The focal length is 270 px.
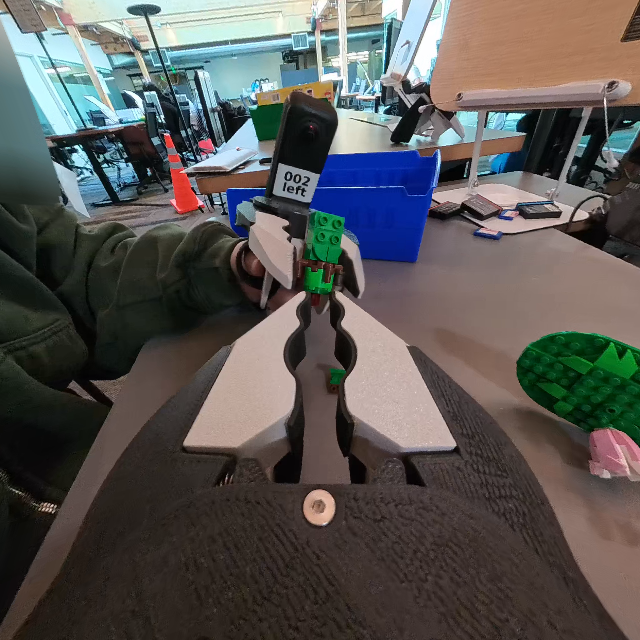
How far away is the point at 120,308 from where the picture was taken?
29.2 centimetres

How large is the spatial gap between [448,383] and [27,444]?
28.5 cm

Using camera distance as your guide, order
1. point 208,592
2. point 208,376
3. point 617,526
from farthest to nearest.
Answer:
point 617,526 > point 208,376 > point 208,592

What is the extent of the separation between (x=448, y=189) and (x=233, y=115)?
13.419ft

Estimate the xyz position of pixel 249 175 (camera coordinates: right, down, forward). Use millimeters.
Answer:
(-150, -308, 577)

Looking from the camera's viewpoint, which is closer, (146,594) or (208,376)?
(146,594)

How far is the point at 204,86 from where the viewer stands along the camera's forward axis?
133.8 centimetres

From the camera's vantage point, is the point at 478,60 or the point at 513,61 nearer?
the point at 513,61

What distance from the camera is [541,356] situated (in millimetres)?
184

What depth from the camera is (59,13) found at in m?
4.20

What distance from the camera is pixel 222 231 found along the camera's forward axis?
302 mm

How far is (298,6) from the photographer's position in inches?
187.96

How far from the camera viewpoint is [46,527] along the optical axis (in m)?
0.20

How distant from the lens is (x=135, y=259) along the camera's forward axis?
28.8 centimetres

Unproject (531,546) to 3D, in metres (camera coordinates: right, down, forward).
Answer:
(0.037, 0.040, 0.049)

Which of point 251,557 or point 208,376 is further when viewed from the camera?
point 208,376

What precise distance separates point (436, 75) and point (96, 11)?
7008 mm

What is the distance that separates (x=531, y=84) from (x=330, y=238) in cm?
48.5

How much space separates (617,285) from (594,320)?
80 mm

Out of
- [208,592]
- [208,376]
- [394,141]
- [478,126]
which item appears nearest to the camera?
[208,592]

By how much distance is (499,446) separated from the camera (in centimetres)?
6.4

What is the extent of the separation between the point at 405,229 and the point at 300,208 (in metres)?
0.16

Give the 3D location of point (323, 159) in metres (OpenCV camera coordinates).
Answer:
(0.003, -0.142, 0.239)
